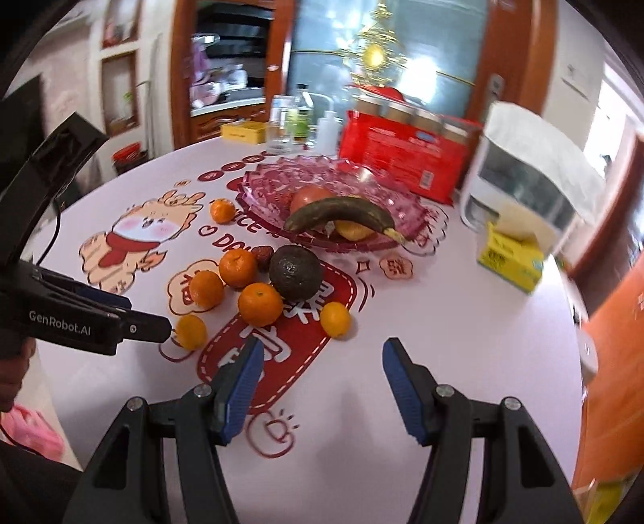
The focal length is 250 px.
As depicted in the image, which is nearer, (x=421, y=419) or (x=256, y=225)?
(x=421, y=419)

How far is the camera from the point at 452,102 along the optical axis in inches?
18.21

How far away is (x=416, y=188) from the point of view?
51.4 centimetres

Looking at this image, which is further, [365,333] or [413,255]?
[413,255]

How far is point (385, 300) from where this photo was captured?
295 mm

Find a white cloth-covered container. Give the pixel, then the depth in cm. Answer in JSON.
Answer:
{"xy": [523, 181], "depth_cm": 33.5}

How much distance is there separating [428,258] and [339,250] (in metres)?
0.19

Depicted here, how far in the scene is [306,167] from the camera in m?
0.42

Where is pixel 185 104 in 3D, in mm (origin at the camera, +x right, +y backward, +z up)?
(-789, -983, 994)

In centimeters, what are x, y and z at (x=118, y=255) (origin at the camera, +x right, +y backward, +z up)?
(-32.1, -28.5, 3.4)

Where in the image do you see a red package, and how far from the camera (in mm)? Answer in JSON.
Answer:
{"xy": [402, 153], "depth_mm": 473}

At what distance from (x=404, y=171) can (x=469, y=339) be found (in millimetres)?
393

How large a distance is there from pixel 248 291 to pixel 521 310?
418 mm

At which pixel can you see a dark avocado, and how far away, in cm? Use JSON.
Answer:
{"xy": [294, 271], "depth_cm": 24.5}

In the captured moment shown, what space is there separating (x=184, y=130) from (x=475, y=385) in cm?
165.6

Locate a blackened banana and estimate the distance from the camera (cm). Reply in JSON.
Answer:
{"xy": [338, 212], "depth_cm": 29.4}

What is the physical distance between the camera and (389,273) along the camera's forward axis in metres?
0.33

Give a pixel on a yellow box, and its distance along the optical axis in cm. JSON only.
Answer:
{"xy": [509, 258], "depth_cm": 33.2}

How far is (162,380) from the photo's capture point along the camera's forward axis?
0.615ft

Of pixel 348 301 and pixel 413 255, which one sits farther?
pixel 413 255

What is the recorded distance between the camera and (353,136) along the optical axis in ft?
1.60

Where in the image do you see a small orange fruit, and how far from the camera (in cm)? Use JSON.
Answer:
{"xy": [335, 319], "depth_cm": 23.9}

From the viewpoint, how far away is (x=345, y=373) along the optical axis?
0.23 m
